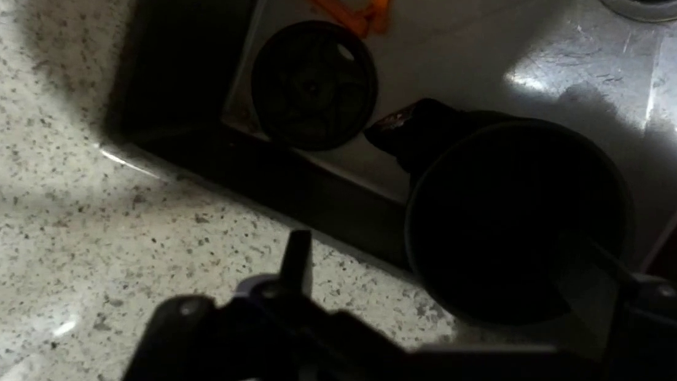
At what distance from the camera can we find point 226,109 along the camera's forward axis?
0.396m

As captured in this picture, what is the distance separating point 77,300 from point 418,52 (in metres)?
0.306

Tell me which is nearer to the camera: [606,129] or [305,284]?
[305,284]

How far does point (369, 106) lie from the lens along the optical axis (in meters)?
0.373

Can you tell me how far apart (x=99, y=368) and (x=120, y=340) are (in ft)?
0.094

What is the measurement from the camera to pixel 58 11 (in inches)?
9.81

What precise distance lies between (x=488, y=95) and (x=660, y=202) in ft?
0.528

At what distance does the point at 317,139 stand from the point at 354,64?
69 millimetres

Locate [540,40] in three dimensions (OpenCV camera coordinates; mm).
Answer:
(159, -118, 353)

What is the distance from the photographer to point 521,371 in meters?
0.089

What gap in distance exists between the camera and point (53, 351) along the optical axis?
301 millimetres

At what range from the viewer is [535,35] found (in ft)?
1.158

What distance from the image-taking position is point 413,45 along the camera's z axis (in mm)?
368

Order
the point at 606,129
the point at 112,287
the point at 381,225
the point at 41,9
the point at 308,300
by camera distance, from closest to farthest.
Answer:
the point at 308,300 < the point at 41,9 < the point at 112,287 < the point at 381,225 < the point at 606,129

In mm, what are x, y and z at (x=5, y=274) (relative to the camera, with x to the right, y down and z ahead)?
(-214, 55, 294)

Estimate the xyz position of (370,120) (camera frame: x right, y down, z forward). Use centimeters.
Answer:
(2.7, -5.9, 37.9)

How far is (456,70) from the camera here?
0.367m

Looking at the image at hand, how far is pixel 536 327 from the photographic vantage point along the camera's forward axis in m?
0.235

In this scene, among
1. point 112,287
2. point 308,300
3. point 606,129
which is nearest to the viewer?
point 308,300

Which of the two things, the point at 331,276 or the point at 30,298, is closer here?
the point at 331,276

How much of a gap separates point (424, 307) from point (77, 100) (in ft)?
0.744

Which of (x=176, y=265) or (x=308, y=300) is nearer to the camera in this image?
(x=308, y=300)
